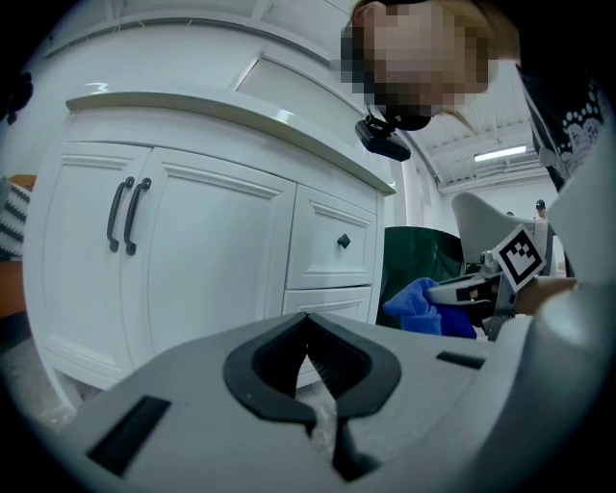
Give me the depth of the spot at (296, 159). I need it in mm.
It's about 302 millimeters away.
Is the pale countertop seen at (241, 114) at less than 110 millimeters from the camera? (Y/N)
N
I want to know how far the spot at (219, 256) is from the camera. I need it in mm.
It's 225 millimeters away.
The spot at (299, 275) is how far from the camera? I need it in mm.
Maybe 296 millimeters.
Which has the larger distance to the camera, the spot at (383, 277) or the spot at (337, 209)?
The spot at (383, 277), it's more distant.
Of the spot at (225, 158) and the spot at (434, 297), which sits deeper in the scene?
That's the spot at (225, 158).
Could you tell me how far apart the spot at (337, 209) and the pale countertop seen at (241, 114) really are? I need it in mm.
Around 300 millimeters.
